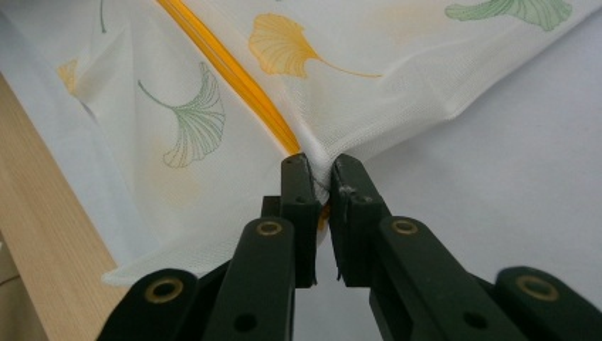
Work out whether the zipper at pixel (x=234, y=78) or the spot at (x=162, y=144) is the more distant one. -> spot at (x=162, y=144)
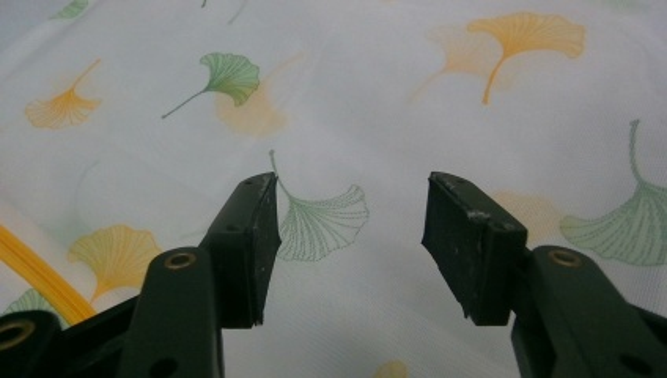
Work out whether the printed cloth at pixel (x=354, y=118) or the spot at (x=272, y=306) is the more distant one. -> printed cloth at pixel (x=354, y=118)
